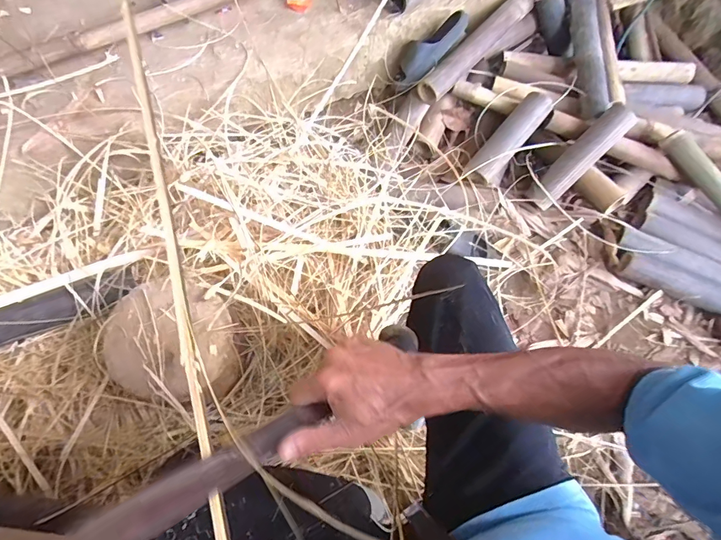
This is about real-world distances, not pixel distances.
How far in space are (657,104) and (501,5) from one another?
0.618m

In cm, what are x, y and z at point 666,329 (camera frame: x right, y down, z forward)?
(79.2, 15.5, 106.7)

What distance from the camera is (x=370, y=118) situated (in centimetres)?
117.3

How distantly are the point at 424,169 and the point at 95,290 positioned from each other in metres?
0.876

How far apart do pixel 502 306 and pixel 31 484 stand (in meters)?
1.112

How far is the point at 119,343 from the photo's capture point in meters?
0.813

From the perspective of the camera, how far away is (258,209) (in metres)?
0.988

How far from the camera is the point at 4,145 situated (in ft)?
2.975

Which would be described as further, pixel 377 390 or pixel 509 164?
pixel 509 164

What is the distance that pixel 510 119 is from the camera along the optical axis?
112.0cm

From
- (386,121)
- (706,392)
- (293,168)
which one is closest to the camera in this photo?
(706,392)

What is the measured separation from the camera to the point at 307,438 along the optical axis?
1.140ft

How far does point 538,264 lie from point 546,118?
40.5cm

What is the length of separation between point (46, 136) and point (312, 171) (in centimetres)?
60.5

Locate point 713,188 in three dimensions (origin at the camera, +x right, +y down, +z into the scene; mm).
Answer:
(969, -223, 1131)

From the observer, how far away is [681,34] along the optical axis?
1.244 metres

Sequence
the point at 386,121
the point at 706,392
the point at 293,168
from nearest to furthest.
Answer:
1. the point at 706,392
2. the point at 293,168
3. the point at 386,121

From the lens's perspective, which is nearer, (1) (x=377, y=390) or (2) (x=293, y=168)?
(1) (x=377, y=390)

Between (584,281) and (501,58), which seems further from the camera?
(501,58)

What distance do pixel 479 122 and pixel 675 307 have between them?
73.7 cm

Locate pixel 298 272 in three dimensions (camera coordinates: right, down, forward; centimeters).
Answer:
(-14.4, 0.6, 95.6)

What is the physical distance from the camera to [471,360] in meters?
0.393

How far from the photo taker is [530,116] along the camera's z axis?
43.47 inches
